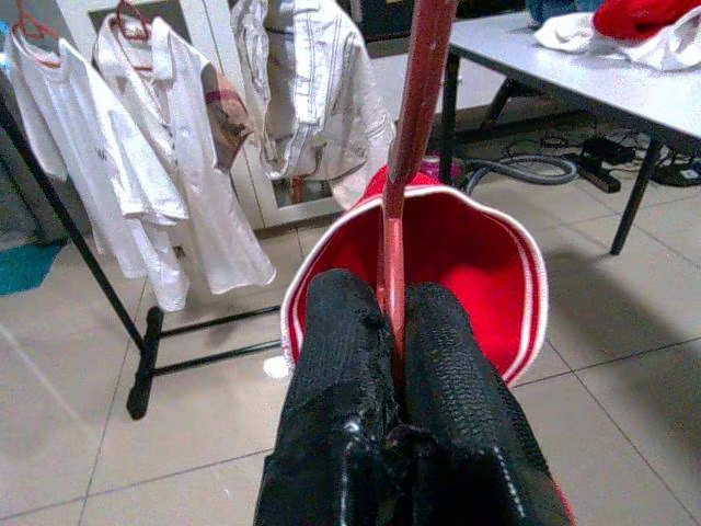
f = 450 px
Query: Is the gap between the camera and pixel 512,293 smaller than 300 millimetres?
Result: yes
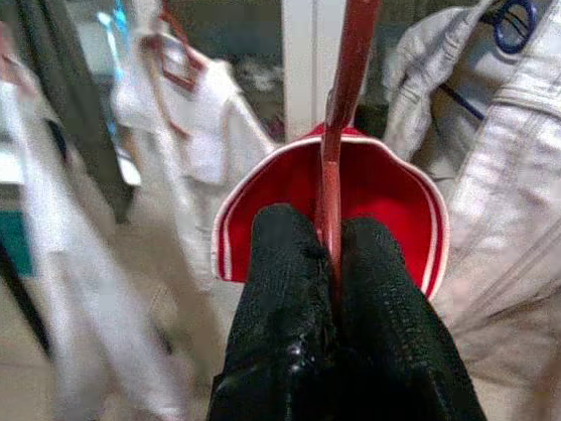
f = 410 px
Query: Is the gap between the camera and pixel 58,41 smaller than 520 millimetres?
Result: no
